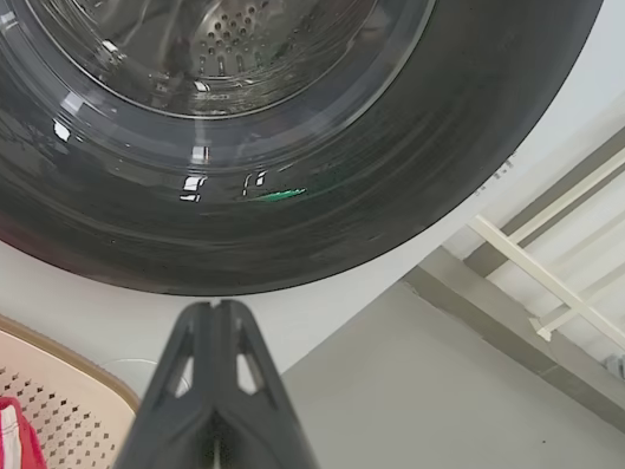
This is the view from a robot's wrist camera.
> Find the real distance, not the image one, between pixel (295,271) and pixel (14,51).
0.265 meters.
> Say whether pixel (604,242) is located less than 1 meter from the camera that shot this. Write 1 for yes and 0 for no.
0
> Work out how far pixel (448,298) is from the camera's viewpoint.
1.641 meters.
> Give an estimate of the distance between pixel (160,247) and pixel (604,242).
1.641 meters.
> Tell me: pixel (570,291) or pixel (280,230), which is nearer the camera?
Pixel (280,230).
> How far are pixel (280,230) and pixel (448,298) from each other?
1.257 meters.
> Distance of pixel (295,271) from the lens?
0.461 meters.
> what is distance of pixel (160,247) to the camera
0.443 meters.
